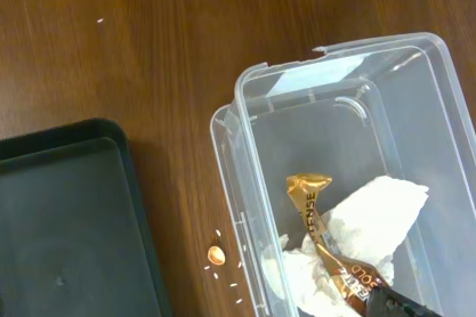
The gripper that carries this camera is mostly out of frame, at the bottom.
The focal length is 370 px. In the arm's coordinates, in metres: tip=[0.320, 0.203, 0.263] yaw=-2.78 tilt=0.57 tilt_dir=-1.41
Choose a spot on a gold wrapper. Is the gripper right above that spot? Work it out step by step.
Gold wrapper: pixel (354, 275)
Spot straight below the gripper: (152, 241)
Gap right in the image ~ 0.181 m
Gap up in the image ~ -0.028 m
Image right, in the arm's axes = (cos(yaw), sin(yaw)) = (cos(-2.78), sin(-2.78)) = (-0.935, -0.354)
Image up, in the arm's axes = (-sin(yaw), cos(yaw)) = (0.354, -0.935)
Move = gap right * image right + gap up * image up = 0.181 * (-0.935, -0.354) + (-0.028) * (0.354, -0.935) = (-0.179, -0.038) m
Goal = tip + move = (0.320, 0.203) + (-0.179, -0.038) = (0.141, 0.165) m
Distance to move = sqrt((-0.179)**2 + (-0.038)**2) = 0.183 m
Lined up (within 0.02 m)? 0.183 >= 0.02, so no
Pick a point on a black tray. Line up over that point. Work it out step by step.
Black tray: pixel (26, 204)
Spot straight below the gripper: (152, 241)
Gap right in the image ~ -0.121 m
Gap up in the image ~ 0.034 m
Image right, in the arm's axes = (cos(yaw), sin(yaw)) = (cos(-2.78), sin(-2.78)) = (-0.935, -0.354)
Image up, in the arm's axes = (-sin(yaw), cos(yaw)) = (0.354, -0.935)
Move = gap right * image right + gap up * image up = -0.121 * (-0.935, -0.354) + 0.034 * (0.354, -0.935) = (0.125, 0.011) m
Goal = tip + move = (0.320, 0.203) + (0.125, 0.011) = (0.445, 0.214) m
Distance to move = sqrt(0.125**2 + 0.011**2) = 0.125 m
Already lined up (within 0.02 m)? 0.125 >= 0.02, so no
